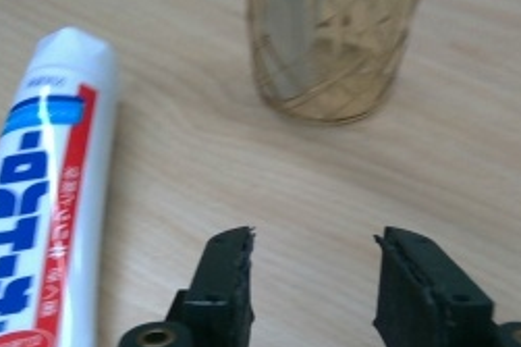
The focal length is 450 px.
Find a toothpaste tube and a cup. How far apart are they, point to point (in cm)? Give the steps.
Toothpaste tube: at (7, 337), depth ≈ 14.1 cm
Cup: at (328, 32), depth ≈ 18.3 cm
Gap in the image plane ≈ 15.6 cm
Depth gap = 18.3 - 14.1 = 4.2 cm
Total distance = sqrt(gap in the image plane^2 + depth gap^2) = sqrt(15.6^2 + 4.2^2) = 16.2 cm
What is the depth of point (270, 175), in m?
0.20
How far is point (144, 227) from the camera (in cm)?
18.4
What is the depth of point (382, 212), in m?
0.19
